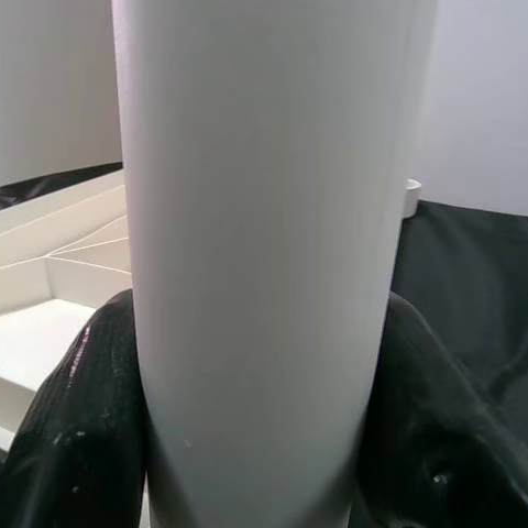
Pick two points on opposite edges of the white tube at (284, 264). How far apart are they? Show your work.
Real span ~ 3.5 cm
Edge pixels: (132, 264), (392, 264)
Apparent span = 392 - 132 = 260 px
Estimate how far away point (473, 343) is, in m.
0.29
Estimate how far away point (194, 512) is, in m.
0.06
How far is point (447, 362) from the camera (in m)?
0.06
